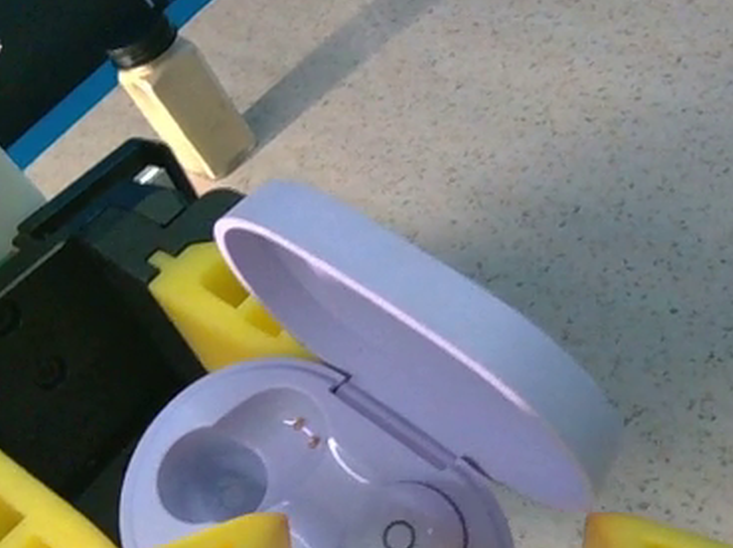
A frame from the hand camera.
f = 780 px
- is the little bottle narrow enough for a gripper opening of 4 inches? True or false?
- true
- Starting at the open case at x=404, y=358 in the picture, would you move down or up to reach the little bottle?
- up
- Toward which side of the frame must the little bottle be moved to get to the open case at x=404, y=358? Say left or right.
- right
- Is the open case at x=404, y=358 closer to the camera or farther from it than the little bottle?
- closer
